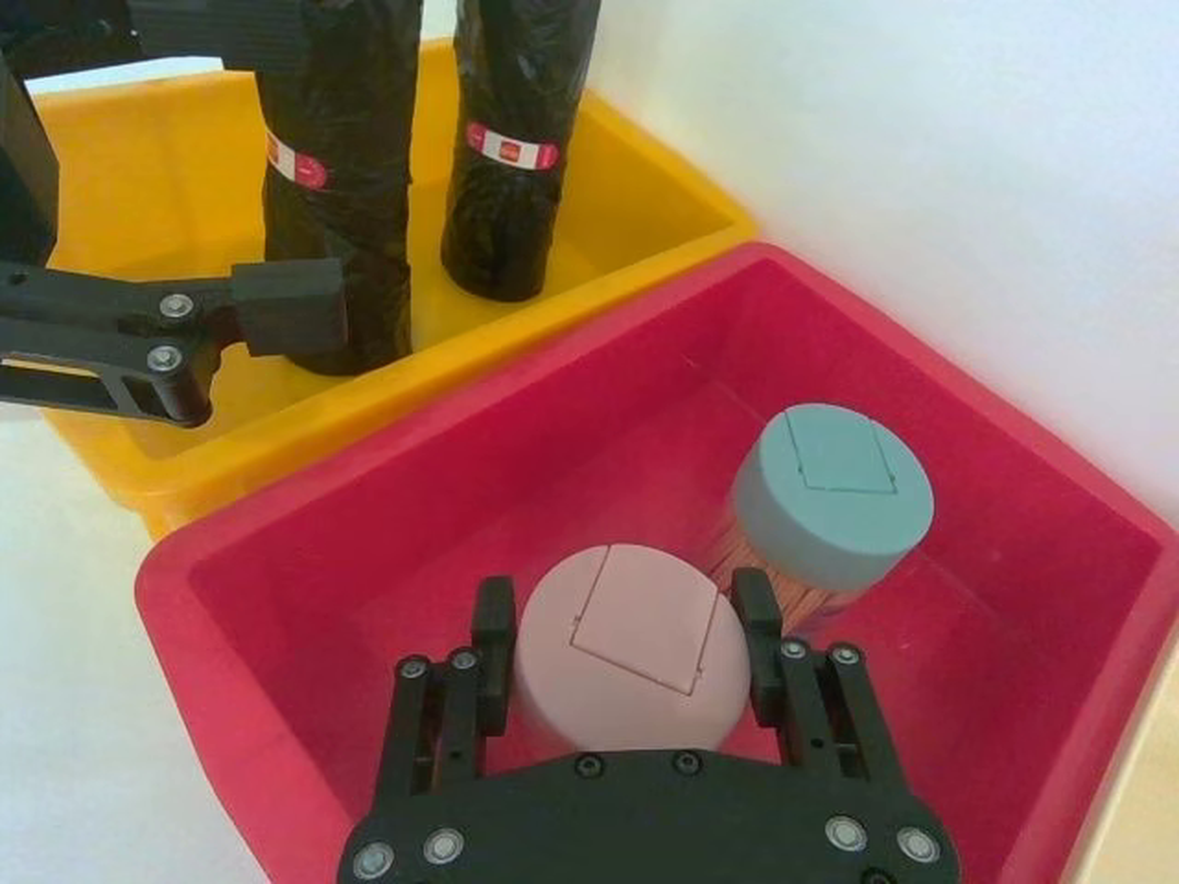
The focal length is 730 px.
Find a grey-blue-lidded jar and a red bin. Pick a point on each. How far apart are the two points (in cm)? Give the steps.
Grey-blue-lidded jar: pixel (829, 500), depth ≈ 17.7 cm
Red bin: pixel (279, 610), depth ≈ 18.8 cm
Gap across the image ≈ 14.3 cm
Depth gap = 18.8 - 17.7 = 1.1 cm
Total distance = √(gap across the image² + depth gap²) = √(14.3² + 1.1²) = 14.3 cm
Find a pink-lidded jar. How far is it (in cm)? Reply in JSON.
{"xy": [627, 645], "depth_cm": 13.4}
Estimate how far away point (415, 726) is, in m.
0.124
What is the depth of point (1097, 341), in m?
0.236
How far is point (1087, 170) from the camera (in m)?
0.217
